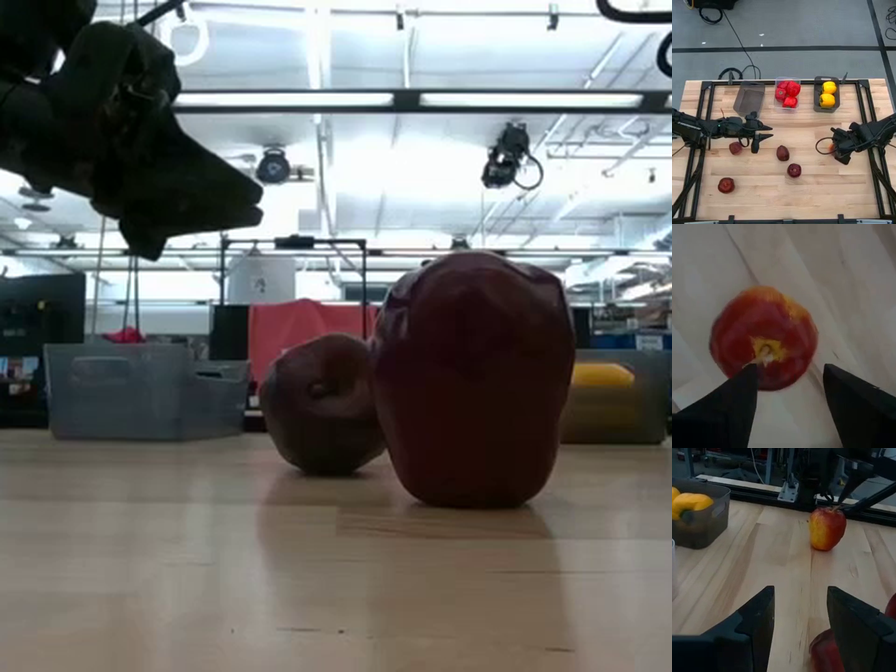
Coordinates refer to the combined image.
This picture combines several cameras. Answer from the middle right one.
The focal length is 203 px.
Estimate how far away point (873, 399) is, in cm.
6.7
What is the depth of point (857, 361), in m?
0.220
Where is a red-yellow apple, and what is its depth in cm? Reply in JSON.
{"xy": [763, 336], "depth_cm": 12.2}
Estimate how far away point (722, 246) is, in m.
0.186
